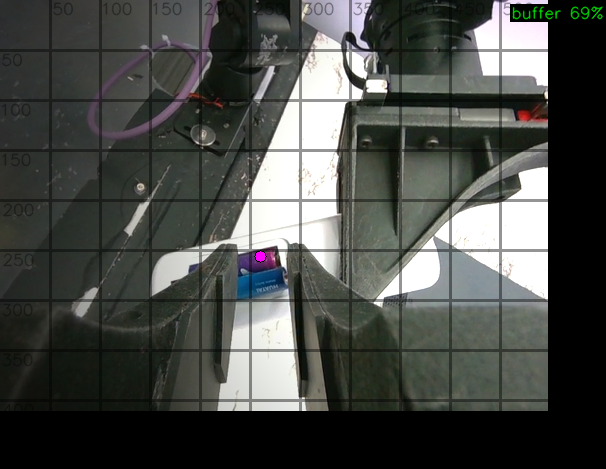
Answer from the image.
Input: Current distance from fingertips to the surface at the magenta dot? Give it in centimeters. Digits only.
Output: 1.1
